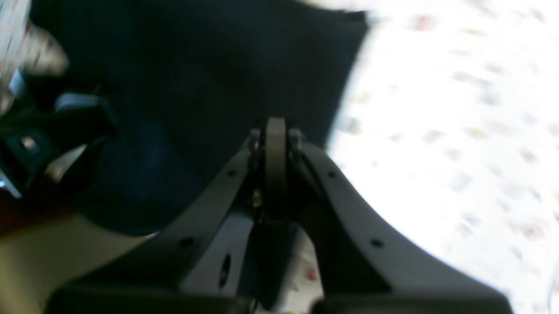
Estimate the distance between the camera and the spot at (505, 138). 161 mm
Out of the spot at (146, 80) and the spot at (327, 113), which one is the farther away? The spot at (146, 80)
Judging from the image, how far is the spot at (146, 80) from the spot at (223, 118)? 91 mm
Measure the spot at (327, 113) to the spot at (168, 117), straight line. 153 mm
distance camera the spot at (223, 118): 218 mm
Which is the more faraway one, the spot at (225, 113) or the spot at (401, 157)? The spot at (225, 113)
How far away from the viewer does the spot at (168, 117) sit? 233 mm
